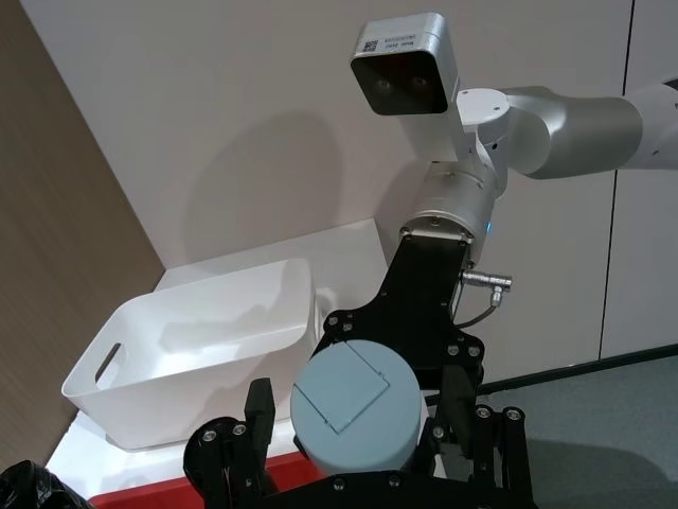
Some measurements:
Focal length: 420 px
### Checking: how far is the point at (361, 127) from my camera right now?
84.7 cm.

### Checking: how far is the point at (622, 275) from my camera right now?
108.8 cm.

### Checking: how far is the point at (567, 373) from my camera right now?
123.9 cm.

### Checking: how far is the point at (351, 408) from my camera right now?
15.7 cm.

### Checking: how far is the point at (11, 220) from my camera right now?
57.4 cm.

